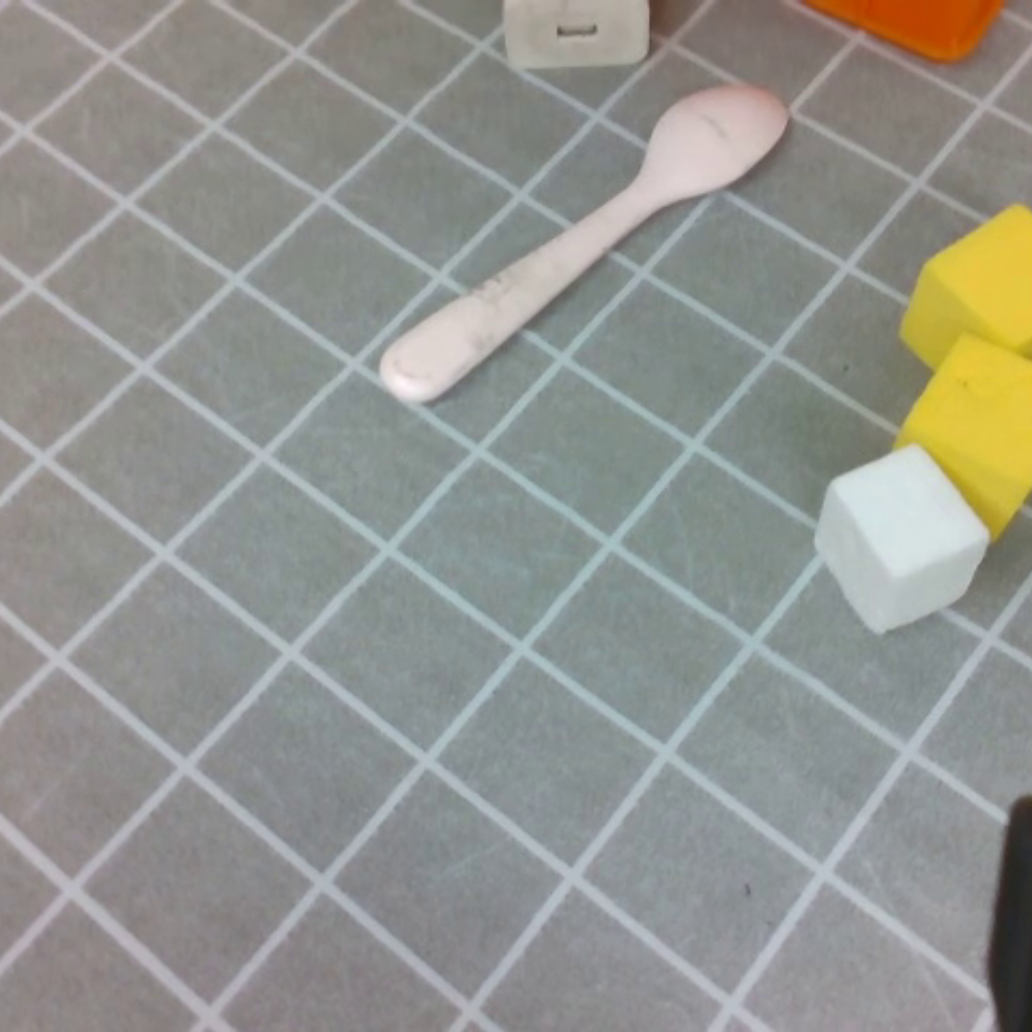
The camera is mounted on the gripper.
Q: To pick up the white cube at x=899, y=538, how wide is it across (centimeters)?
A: 4
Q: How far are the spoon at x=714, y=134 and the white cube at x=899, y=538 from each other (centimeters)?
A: 16
